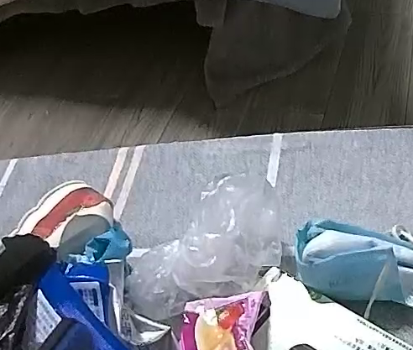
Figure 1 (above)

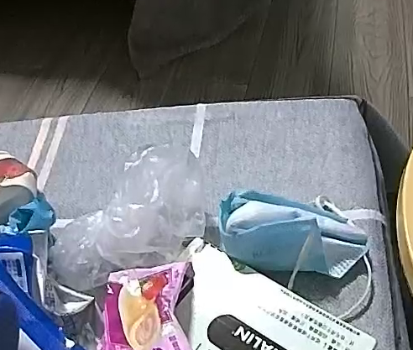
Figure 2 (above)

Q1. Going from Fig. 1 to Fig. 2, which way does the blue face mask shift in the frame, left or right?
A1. left

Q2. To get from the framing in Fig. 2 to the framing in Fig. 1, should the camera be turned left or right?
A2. left

